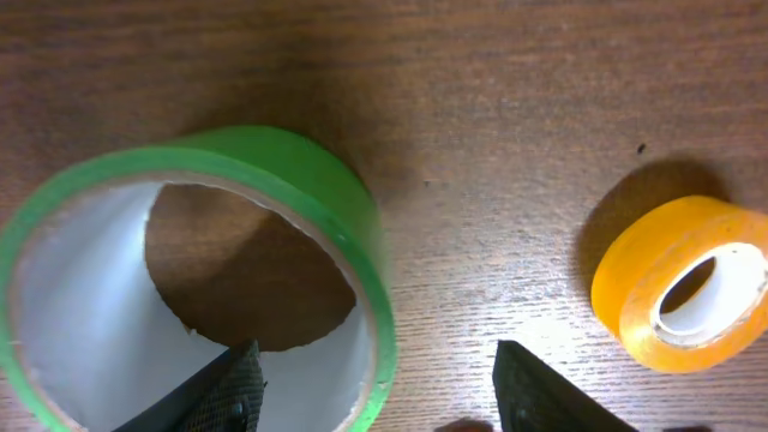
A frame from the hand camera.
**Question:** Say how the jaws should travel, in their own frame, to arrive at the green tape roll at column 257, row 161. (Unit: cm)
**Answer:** Left: 2.5 centimeters, up: 4.8 centimeters, forward: 0.4 centimeters.

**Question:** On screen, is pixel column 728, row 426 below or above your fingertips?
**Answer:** Below.

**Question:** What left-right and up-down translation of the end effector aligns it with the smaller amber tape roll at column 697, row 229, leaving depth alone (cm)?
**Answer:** Right: 9.5 centimeters, up: 1.9 centimeters.

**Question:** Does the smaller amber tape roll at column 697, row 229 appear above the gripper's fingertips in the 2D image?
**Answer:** Yes.

